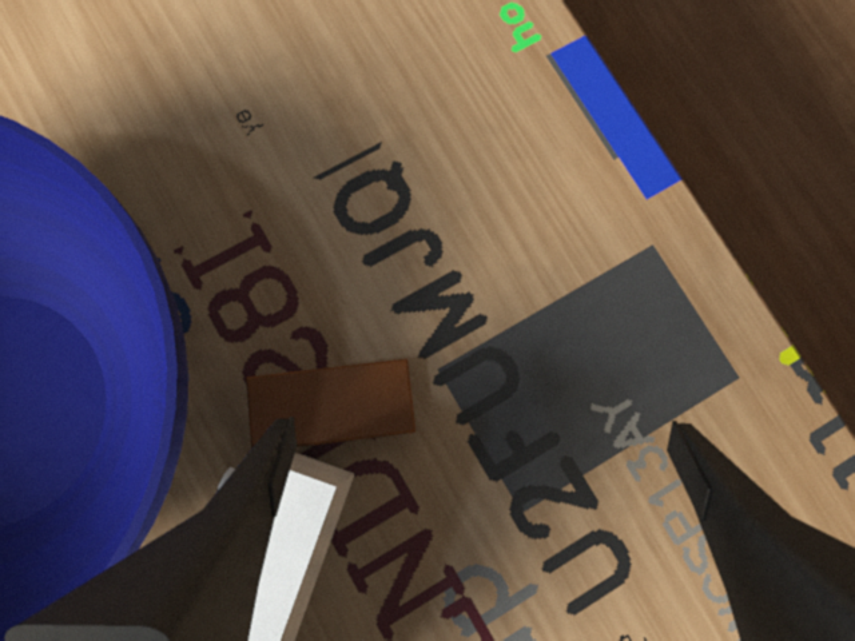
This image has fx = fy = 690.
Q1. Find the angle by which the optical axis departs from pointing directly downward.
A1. 11°

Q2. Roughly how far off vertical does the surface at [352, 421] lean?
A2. 90°

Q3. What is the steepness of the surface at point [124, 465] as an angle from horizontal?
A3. 42°

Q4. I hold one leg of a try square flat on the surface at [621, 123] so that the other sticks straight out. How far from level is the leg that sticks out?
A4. 90°

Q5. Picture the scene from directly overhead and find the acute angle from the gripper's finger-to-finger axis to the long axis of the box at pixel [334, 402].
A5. 8°

